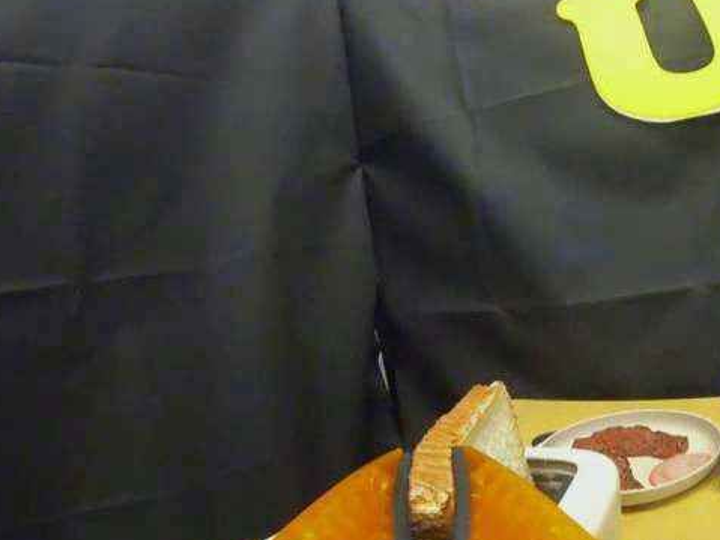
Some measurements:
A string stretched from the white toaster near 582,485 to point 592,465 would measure 2.1 cm.
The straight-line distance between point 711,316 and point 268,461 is 68.8 cm.
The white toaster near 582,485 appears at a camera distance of 17.2 cm.
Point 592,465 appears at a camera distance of 18.9 cm.
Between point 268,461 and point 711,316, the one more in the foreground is point 711,316.
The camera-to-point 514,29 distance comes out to 65.9 cm.
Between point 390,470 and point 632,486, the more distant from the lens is point 632,486.
